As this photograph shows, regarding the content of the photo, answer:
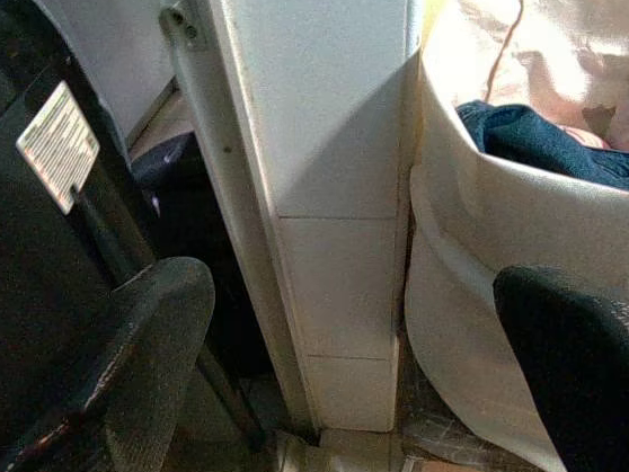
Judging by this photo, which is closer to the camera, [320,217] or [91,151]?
[91,151]

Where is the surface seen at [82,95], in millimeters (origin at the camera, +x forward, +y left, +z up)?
(286, 146, 89)

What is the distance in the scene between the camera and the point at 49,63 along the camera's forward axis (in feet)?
0.843

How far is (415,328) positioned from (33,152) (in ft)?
1.097

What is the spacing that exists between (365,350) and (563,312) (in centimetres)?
56.9

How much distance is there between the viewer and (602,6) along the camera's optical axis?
414 millimetres

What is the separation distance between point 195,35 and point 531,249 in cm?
26.2

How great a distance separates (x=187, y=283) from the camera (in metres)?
0.089

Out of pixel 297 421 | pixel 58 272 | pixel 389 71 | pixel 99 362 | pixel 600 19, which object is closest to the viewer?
pixel 99 362

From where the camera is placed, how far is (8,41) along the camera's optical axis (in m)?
0.228

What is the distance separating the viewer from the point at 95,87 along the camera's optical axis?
30.7cm

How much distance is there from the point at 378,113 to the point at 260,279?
0.808 feet

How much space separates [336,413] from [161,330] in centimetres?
80.6

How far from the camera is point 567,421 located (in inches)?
2.99

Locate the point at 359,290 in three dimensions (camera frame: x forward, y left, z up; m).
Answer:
(0.520, -0.051, -0.063)

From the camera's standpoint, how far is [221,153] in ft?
1.310

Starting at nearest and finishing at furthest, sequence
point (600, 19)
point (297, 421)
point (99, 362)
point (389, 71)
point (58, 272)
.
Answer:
point (99, 362)
point (58, 272)
point (389, 71)
point (600, 19)
point (297, 421)

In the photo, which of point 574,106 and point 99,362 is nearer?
point 99,362

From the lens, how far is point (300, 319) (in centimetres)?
58.1

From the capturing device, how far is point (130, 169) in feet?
1.166

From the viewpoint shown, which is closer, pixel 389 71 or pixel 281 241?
pixel 389 71

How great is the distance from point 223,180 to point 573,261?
0.972 ft

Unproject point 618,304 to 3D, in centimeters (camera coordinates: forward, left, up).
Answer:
(7.1, -4.8, -1.1)
